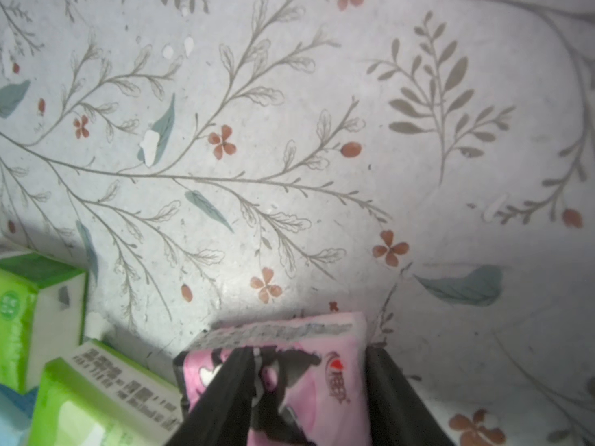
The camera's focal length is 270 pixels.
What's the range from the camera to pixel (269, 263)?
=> 121 mm
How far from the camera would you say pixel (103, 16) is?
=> 139 mm
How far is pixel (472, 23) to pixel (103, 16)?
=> 171 mm
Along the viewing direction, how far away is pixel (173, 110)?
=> 130 mm
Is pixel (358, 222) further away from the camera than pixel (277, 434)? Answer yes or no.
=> yes
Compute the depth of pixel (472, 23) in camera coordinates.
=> 89 mm
